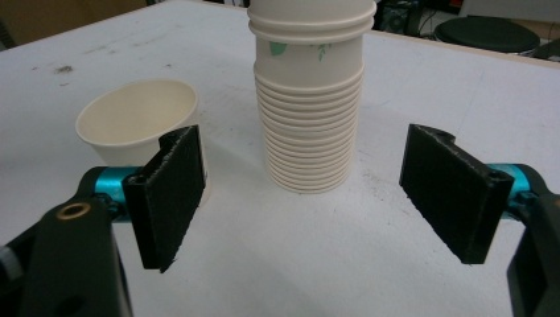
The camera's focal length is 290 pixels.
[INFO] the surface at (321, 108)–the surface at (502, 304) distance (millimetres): 147
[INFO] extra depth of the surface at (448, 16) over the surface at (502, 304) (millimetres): 2245
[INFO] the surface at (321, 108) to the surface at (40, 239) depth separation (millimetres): 113
